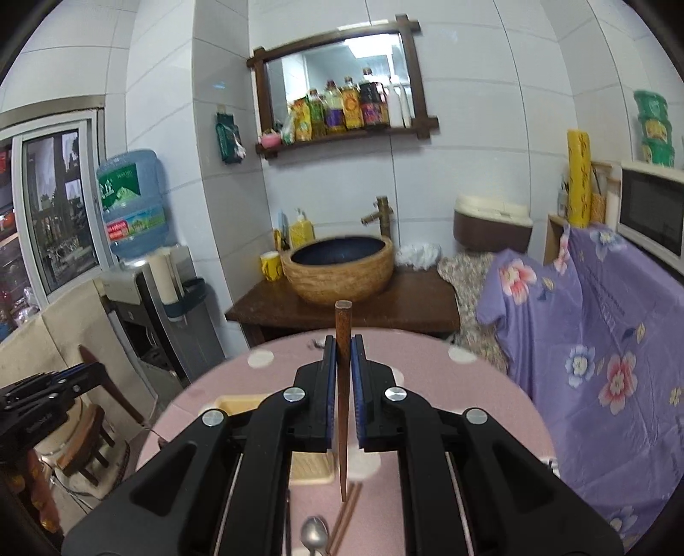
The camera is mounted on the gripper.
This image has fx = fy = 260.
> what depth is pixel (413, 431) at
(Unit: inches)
2.4
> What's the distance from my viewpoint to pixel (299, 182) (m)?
1.110
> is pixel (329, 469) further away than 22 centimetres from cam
yes
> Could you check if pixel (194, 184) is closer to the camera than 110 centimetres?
yes
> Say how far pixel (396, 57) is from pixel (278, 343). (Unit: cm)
114.8
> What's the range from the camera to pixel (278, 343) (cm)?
69.2
